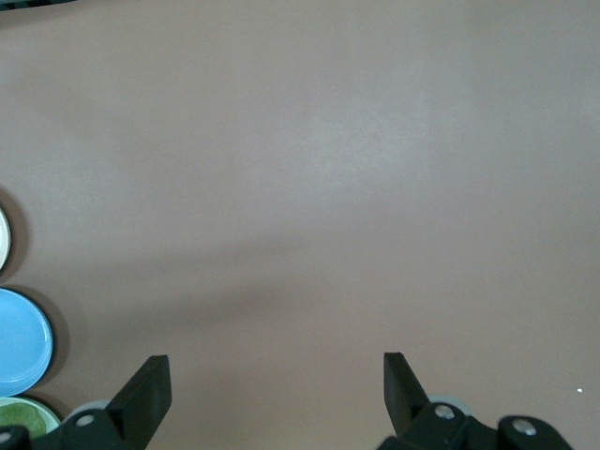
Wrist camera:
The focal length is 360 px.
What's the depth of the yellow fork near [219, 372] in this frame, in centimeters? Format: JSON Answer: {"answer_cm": null}
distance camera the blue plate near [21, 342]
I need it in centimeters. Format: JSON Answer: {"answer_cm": 64.9}
